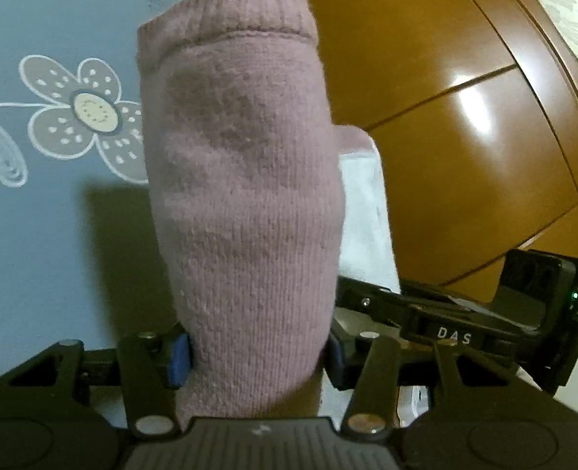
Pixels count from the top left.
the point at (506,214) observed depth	48.6 centimeters
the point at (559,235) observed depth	47.0 centimeters
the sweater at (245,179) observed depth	10.1 centimeters
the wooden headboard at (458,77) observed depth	48.3 centimeters
